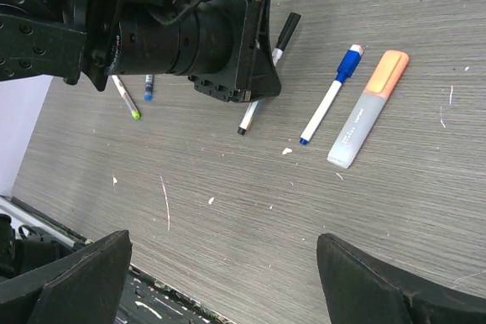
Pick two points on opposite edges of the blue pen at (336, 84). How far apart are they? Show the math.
Physical size ≈ 10.9 cm
Endpoints: (305, 144), (358, 46)
Apparent size = √((358 − 305)² + (144 − 46)²) = 111 px
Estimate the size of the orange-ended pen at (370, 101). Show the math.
Physical size ≈ 11.5 cm
Endpoints: (336, 164), (399, 51)
Apparent size = √((399 − 336)² + (164 − 51)²) = 129 px
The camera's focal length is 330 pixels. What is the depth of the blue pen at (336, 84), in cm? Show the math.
Depth = focal length × physical size / apparent size = 330 × 10.9 / 111 = 32.4 cm
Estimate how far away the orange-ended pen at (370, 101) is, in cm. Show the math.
Depth = focal length × physical size / apparent size = 330 × 11.5 / 129 = 29.4 cm
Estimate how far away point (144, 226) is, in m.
0.448
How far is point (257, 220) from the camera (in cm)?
35.7
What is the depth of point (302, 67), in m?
0.367
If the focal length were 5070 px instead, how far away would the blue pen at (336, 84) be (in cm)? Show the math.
Depth = focal length × physical size / apparent size = 5070 × 10.9 / 111 = 497.9 cm
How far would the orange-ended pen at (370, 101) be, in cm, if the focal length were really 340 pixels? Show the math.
Depth = focal length × physical size / apparent size = 340 × 11.5 / 129 = 30.3 cm
